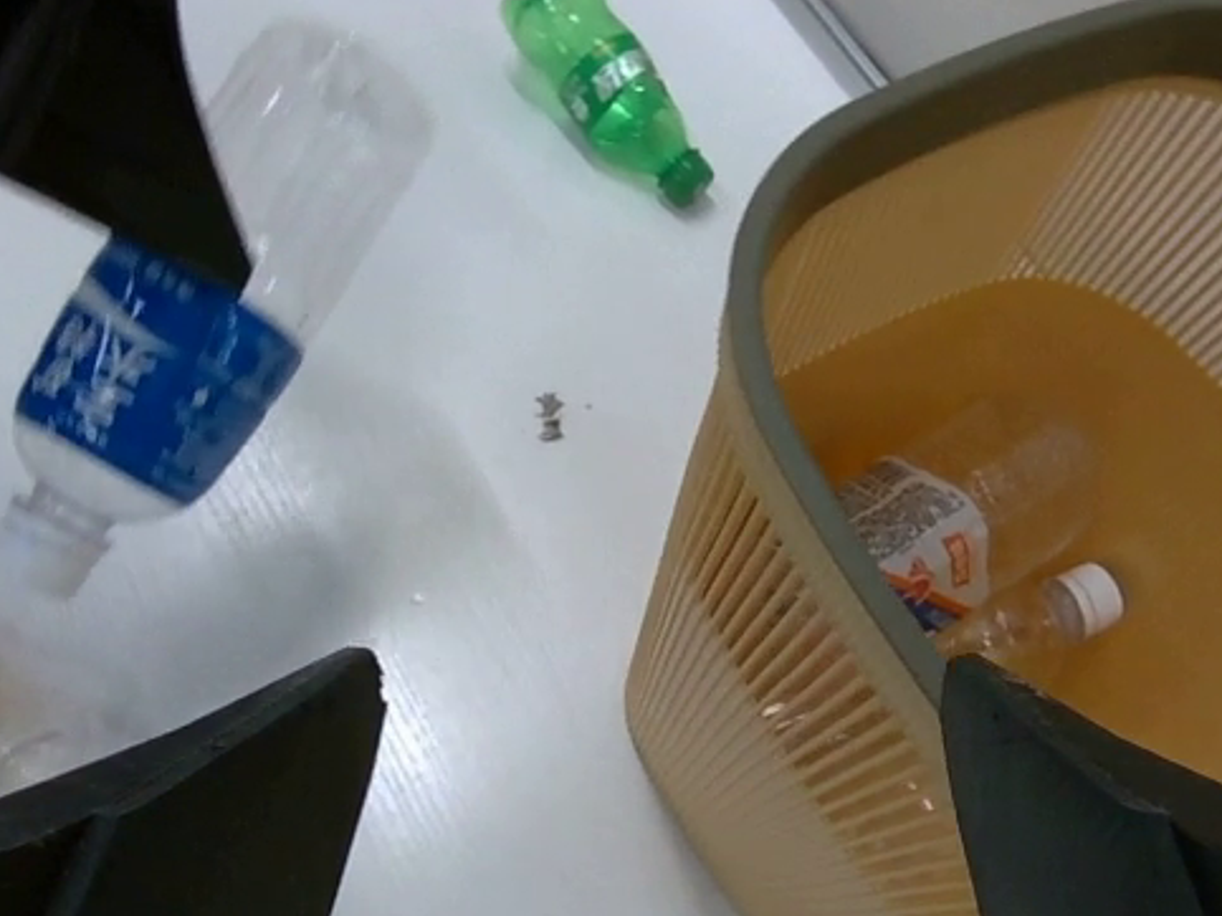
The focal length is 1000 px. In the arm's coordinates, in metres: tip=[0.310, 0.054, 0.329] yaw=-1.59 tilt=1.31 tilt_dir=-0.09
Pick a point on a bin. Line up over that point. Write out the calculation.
Bin: at (1182, 216)
Where the gripper would land: (507, 892)
Offset right in the image ≈ 0.194 m
Offset up in the image ≈ 0.200 m
Image right, in the arm's axes = (cos(yaw), sin(yaw)) = (cos(-1.59), sin(-1.59)) = (-0.019, -1.000)
Image up, in the arm's axes = (-sin(yaw), cos(yaw)) = (1.000, -0.019)
Move = offset right · image right + offset up · image up = 0.194 · (-0.019, -1.000) + 0.200 · (1.000, -0.019) = (0.196, -0.198) m
Target = tip + move = (0.310, 0.054) + (0.196, -0.198) = (0.506, -0.144) m
Length of the move = √(0.196² + (-0.198)²) = 0.279 m
Lined up to begin with (within 0.02 m)? 0.279 ≥ 0.02, so no
